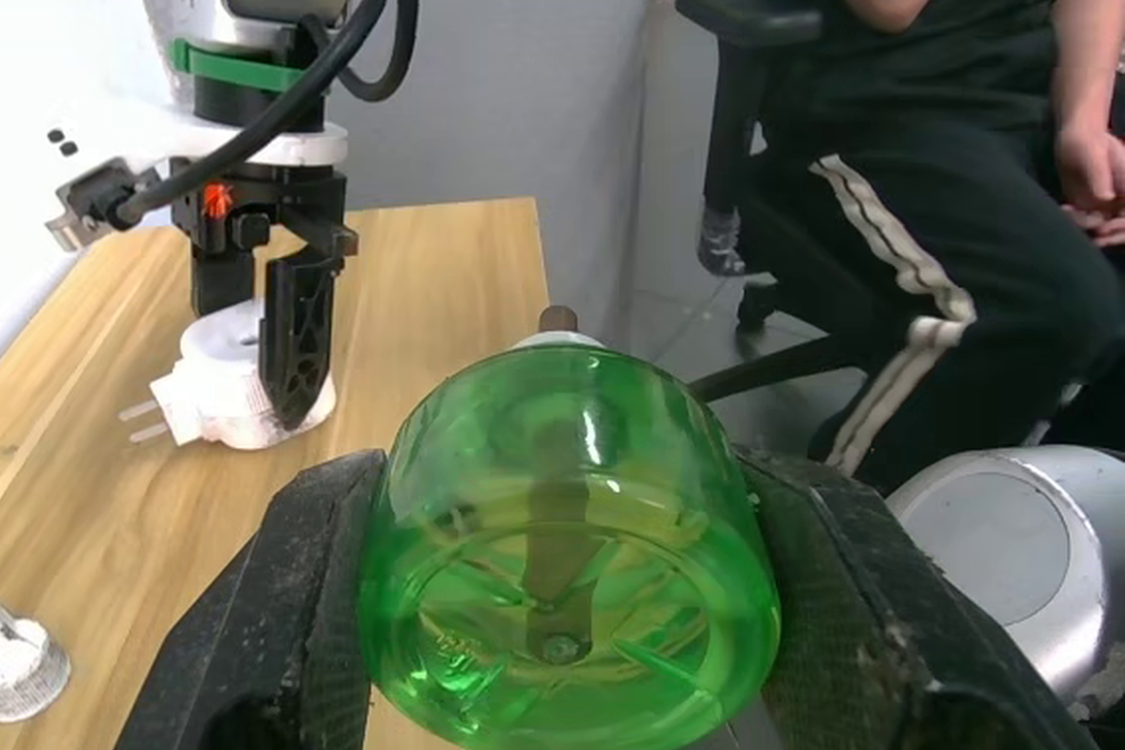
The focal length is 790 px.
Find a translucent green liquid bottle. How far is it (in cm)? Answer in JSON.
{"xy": [566, 610], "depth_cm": 7.9}
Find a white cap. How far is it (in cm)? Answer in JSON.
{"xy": [16, 669], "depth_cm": 23.7}
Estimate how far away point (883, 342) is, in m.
0.86
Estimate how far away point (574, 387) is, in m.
0.09
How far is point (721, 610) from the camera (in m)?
0.07
